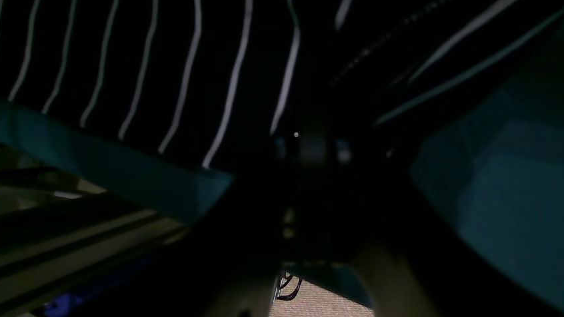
Which is farther out, the spot at pixel column 23, row 139 or the spot at pixel column 83, row 270?
The spot at pixel column 83, row 270.
The spot at pixel column 359, row 314 vs the spot at pixel column 561, row 112: is the first one farther from the camera?
Yep.
Give me the direct distance from the spot at pixel column 23, row 139 to the spot at pixel column 359, row 314.
92.8 cm.
Distance to the spot at pixel column 94, row 147 exceeds distance to the spot at pixel column 464, row 126 by how much?
8.5 cm.
Next, the distance between the spot at pixel column 464, row 126 and the spot at pixel column 94, row 147.
19.8 cm.
What is the depth value of the spot at pixel column 136, row 158?
20.9 cm.
need distance the spot at pixel column 561, row 112 to the spot at pixel column 83, row 270
37.7 cm.
